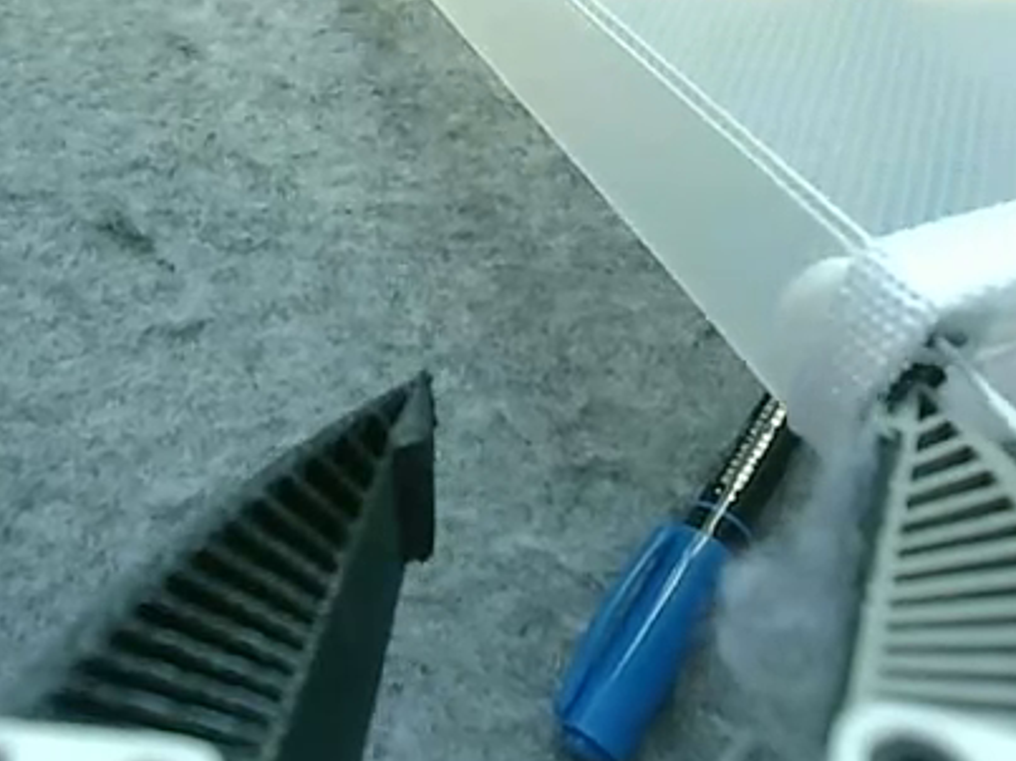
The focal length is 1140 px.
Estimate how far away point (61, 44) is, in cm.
26.3
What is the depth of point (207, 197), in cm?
24.1
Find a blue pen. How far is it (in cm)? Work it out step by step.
Pixel: (644, 641)
Endpoints: (637, 559), (711, 597)
Span in pixels = sqrt((711 - 637)**2 + (597 - 559)**2) = 83 px
Physical span ~ 1.4 cm
Depth = focal length * physical span / span in pixels = 1140 * 1.4 / 83 = 19.2 cm
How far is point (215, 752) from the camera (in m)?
0.076
